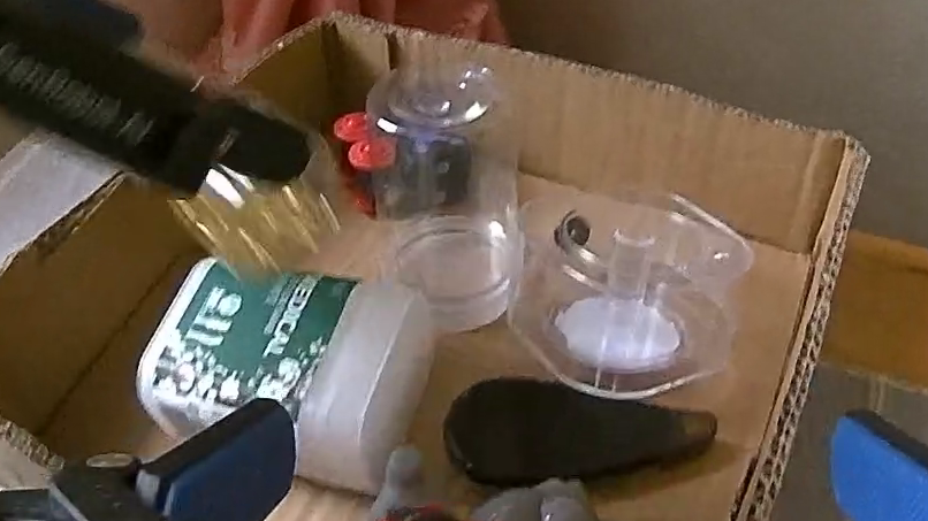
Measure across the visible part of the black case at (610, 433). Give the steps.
Physical size ≈ 8.6 cm
Endpoints: (442, 433), (716, 433)
Size in the image = 716 - 442 = 274 px
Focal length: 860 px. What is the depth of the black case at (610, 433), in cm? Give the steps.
Depth = focal length * physical size / size in the image = 860 * 8.6 / 274 = 27.0 cm
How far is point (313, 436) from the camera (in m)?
0.231
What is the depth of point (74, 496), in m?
0.076
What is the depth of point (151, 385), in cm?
24.1
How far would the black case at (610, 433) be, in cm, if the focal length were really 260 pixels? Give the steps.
Depth = focal length * physical size / size in the image = 260 * 8.6 / 274 = 8.2 cm
